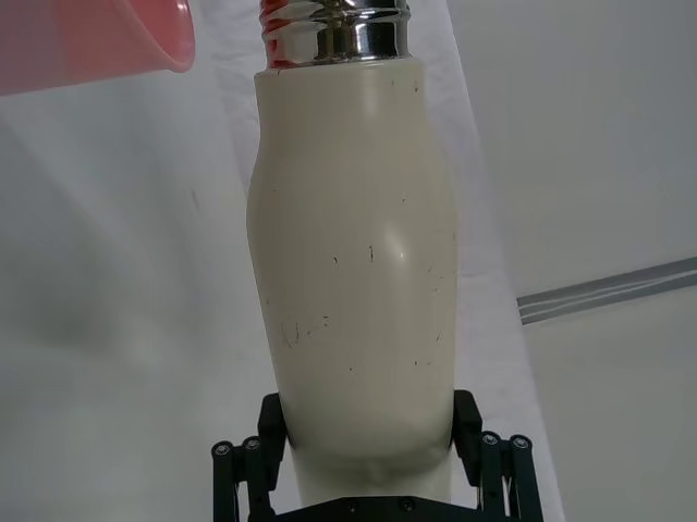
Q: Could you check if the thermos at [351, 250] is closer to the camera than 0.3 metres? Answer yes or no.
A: Yes
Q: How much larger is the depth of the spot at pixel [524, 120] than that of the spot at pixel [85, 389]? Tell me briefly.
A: Roughly 0.502 metres farther from the camera.
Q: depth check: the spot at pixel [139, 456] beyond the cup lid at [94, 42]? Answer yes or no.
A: Yes
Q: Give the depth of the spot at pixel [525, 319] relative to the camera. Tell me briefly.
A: Its depth is about 0.736 metres.
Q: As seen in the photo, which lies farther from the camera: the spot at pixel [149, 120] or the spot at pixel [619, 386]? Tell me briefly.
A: The spot at pixel [619, 386] is farther.
